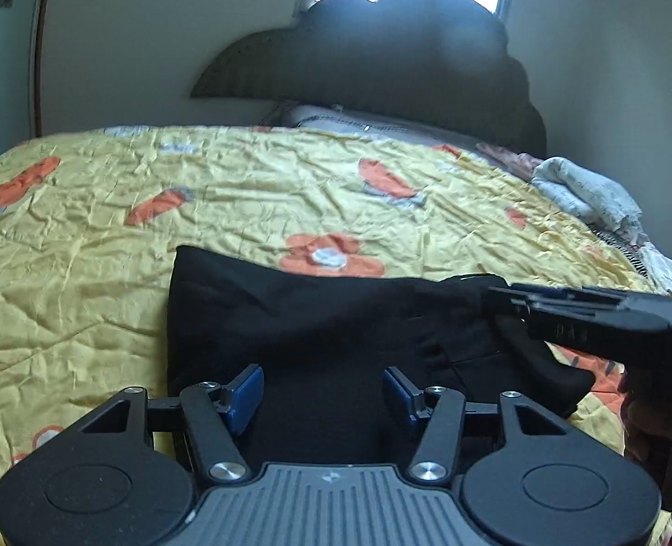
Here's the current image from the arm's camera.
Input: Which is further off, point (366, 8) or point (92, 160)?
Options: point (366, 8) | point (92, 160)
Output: point (366, 8)
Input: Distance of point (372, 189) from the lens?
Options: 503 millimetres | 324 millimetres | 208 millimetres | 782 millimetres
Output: 503 millimetres
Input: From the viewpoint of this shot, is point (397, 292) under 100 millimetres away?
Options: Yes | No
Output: No
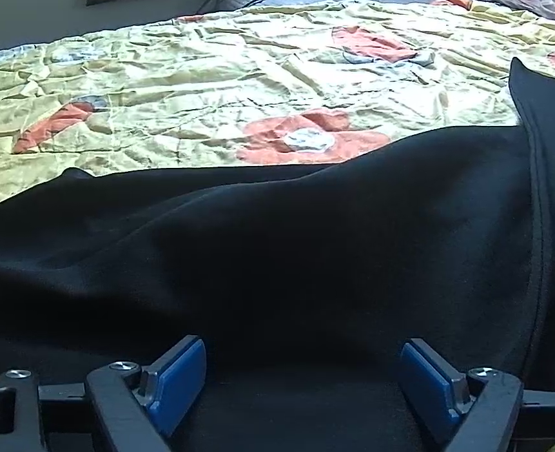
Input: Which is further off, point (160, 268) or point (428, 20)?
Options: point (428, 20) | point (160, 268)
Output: point (428, 20)
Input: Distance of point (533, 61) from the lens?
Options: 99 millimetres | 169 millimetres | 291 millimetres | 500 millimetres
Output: 500 millimetres
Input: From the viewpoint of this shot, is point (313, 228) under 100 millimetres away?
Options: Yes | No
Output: No
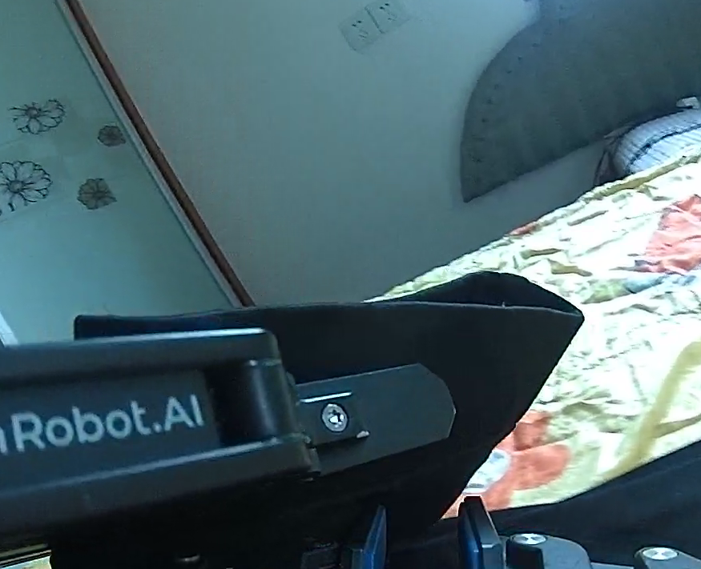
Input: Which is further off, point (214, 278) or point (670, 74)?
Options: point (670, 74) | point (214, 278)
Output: point (214, 278)
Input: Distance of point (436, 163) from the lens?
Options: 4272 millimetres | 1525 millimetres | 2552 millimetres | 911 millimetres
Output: 1525 millimetres
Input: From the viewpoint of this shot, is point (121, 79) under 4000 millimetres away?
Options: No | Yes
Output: Yes
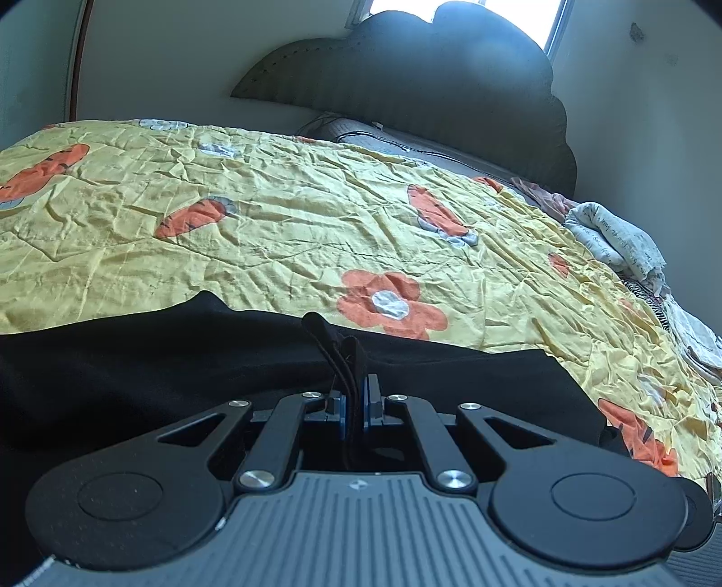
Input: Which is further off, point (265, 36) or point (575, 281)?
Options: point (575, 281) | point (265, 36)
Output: point (265, 36)
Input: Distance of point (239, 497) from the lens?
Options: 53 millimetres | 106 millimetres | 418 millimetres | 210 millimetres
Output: 53 millimetres
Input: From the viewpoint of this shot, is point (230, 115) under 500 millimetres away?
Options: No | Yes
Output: No
